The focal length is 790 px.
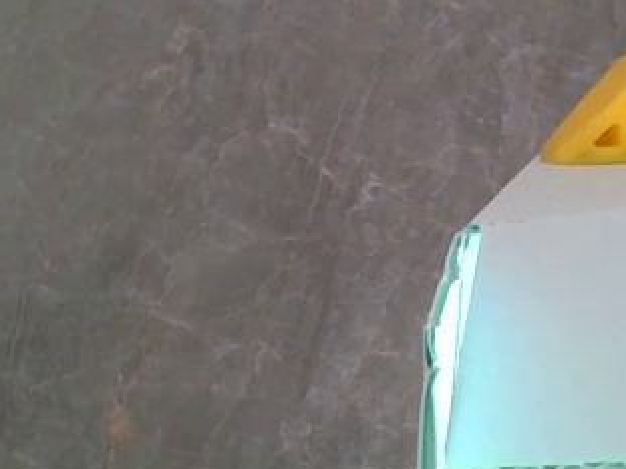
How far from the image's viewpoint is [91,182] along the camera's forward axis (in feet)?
1.540

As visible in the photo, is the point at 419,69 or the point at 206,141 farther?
the point at 419,69

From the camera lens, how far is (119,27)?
0.521 m

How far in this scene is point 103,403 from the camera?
0.416 m

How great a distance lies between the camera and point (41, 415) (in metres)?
0.407

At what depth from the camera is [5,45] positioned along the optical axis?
49.6 centimetres

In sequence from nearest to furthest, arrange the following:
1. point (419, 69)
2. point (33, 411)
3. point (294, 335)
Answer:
point (33, 411)
point (294, 335)
point (419, 69)

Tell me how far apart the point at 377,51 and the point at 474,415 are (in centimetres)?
49.0

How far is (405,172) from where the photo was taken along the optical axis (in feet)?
1.716

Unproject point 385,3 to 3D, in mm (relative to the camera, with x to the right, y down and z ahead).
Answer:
(55, -171, 588)

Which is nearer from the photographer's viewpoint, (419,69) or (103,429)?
(103,429)

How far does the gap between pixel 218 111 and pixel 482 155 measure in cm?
18.1

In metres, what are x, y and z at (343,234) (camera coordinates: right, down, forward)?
(0.020, 0.000, 0.491)

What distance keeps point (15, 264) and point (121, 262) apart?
53 millimetres

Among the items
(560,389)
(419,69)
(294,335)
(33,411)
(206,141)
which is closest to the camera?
(560,389)

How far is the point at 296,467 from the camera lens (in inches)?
16.58

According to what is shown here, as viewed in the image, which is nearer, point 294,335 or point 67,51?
point 294,335

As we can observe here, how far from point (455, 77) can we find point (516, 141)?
0.213 feet

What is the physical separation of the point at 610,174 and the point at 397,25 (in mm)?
446

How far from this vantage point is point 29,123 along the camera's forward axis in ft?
1.566

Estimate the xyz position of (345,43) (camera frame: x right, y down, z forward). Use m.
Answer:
(0.024, -0.134, 0.561)

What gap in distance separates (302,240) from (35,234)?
146mm

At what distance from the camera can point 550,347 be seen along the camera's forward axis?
105 mm
